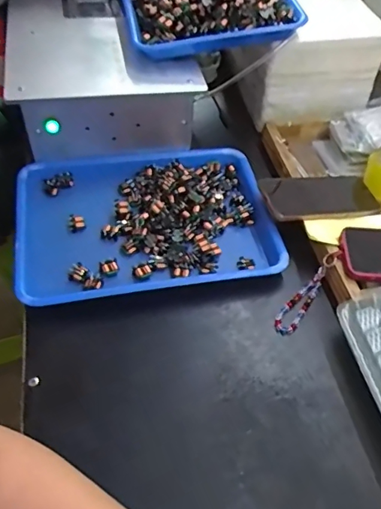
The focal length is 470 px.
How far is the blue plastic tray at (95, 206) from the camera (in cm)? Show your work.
Edges: (13, 267), (278, 230)
Real size ≈ 36.4 cm
Size in the image = sqrt((278 - 13)^2 + (267 - 230)^2) = 268 px
Depth = focal length * real size / size in the image = 470 * 36.4 / 268 = 63.8 cm
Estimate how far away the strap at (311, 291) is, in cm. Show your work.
Edges: (339, 248), (279, 333)
Real size ≈ 13.0 cm
Size in the image = sqrt((339 - 279)^2 + (333 - 248)^2) = 104 px
Depth = focal length * real size / size in the image = 470 * 13.0 / 104 = 58.8 cm
